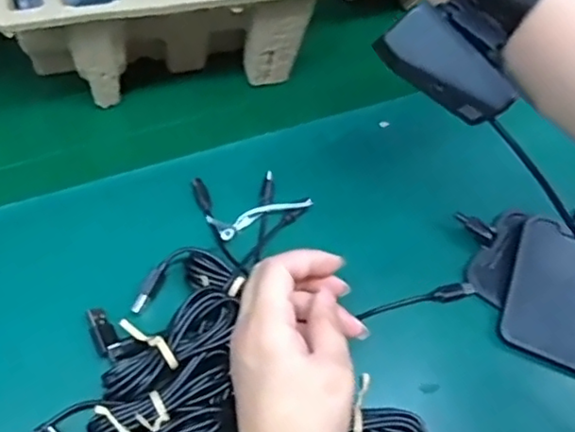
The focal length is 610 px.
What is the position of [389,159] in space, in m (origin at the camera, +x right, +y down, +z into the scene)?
(0.077, -0.044, 0.490)

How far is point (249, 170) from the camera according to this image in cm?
47.4

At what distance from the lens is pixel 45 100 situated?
48.8 cm

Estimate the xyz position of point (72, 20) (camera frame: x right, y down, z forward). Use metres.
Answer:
(-0.137, -0.124, 0.370)

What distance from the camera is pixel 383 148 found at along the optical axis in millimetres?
490

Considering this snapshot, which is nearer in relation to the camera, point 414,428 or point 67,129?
point 414,428

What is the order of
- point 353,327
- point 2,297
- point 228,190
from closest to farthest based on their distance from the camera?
point 353,327 → point 2,297 → point 228,190

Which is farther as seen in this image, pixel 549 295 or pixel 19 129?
pixel 19 129

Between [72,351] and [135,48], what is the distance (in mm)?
239

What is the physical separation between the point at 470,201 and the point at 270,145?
15.6 centimetres

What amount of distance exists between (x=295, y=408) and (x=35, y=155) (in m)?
0.345

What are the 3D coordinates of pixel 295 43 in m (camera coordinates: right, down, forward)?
(0.005, -0.129, 0.459)

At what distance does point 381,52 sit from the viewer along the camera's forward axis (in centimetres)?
32.6

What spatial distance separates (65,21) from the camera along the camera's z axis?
0.368 meters

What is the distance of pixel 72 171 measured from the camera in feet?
1.710

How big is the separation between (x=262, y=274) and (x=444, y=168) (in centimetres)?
21.8

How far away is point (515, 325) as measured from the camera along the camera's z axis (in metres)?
0.414

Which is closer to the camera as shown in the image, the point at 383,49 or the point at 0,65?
the point at 383,49

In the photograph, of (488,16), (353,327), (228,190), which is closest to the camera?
(488,16)

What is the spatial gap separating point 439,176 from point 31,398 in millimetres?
335

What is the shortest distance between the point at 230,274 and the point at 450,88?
168 mm

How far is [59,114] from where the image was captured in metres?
0.496

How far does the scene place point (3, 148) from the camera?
1.635 ft
